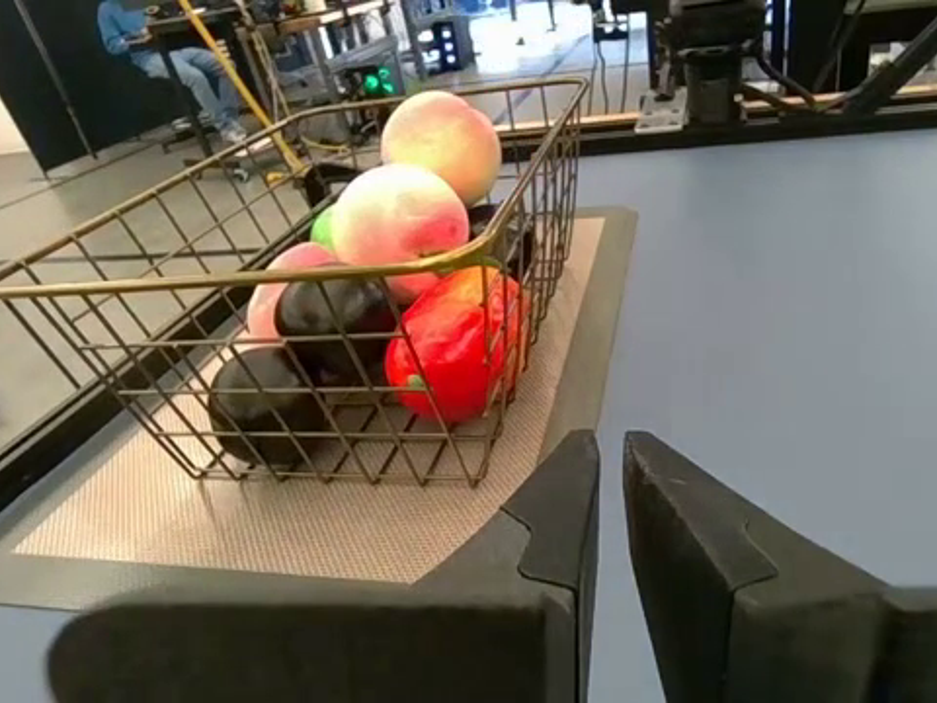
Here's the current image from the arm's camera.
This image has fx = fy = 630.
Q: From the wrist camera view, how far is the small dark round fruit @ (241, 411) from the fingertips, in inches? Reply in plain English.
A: 10.0 inches, roughly.
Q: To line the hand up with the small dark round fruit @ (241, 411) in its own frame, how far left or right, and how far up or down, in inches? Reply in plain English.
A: In the tool frame, pointing the fingers straight at the small dark round fruit @ (241, 411) calls for a shift of 6.4 inches to the left and 2.9 inches down.
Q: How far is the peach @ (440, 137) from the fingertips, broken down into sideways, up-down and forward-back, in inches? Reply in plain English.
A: Estimate: 3.2 inches to the left, 2.0 inches up and 12.5 inches forward.
